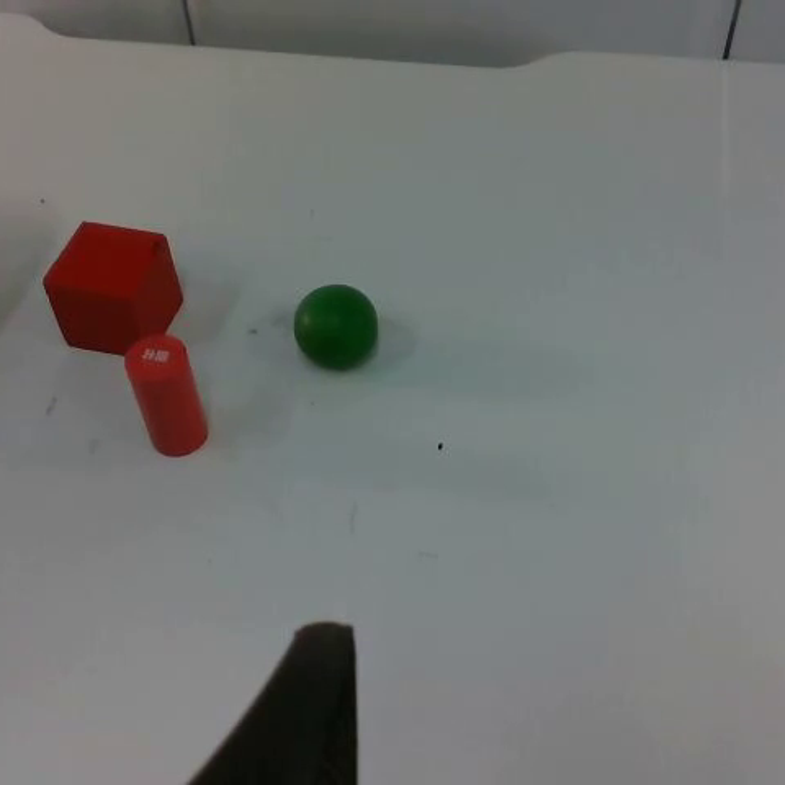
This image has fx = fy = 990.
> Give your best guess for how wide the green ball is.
About 4.4 centimeters
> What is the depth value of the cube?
About 50.6 centimeters
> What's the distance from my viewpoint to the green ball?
About 50.7 centimeters
